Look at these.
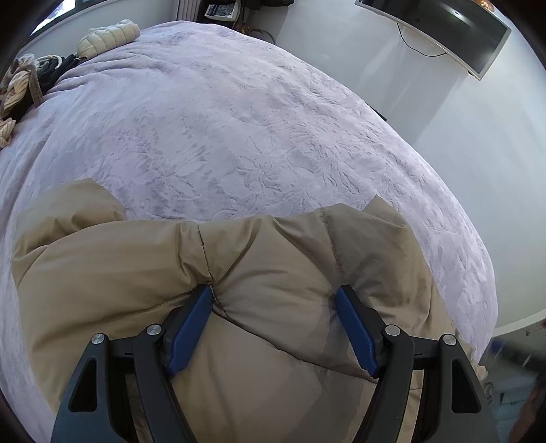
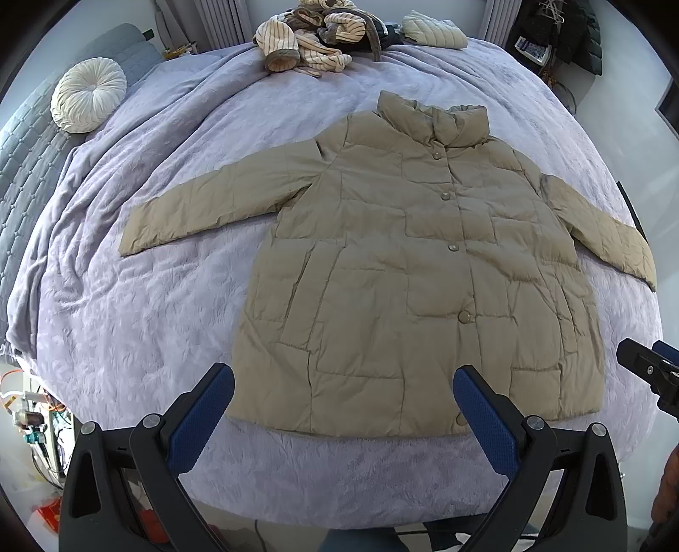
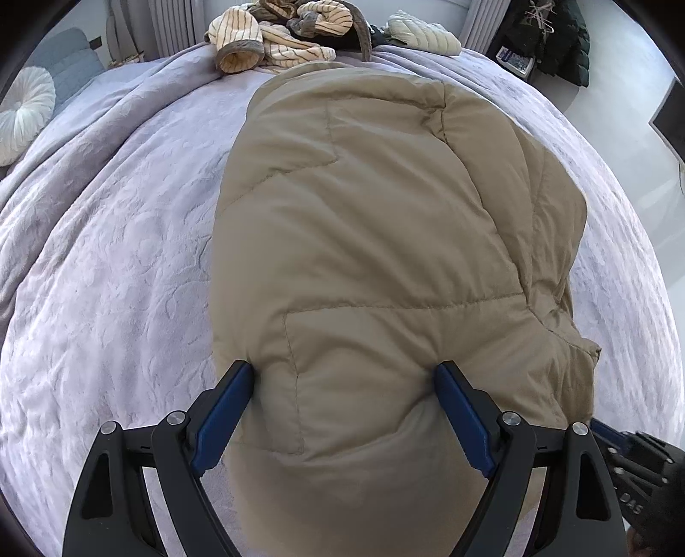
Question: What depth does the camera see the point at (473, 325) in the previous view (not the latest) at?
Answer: The point at (473, 325) in the previous view (not the latest) sits about 26.5 cm away.

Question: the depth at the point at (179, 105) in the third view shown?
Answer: Maybe 34.5 cm.

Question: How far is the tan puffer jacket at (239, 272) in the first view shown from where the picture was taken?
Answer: About 12.2 cm from the camera.

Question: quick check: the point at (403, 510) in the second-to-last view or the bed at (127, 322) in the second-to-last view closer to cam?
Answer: The point at (403, 510) in the second-to-last view is nearer.

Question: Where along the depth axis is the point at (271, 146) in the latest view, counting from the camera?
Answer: 14.4 cm, roughly.

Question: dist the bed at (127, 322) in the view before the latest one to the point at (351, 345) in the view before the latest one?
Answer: It's about 37.3 cm.

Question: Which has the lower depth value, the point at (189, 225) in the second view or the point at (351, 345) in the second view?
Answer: The point at (351, 345) in the second view is the nearer one.

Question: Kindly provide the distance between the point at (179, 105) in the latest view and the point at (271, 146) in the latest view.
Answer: ~43.7 cm

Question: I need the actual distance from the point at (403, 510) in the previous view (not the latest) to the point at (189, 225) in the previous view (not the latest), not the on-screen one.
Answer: About 49.9 cm apart.

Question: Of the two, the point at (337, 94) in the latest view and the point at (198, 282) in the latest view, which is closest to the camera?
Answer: The point at (337, 94) in the latest view.

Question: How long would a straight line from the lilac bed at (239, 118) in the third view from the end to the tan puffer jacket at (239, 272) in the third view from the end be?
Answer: Looks like 21.1 cm.

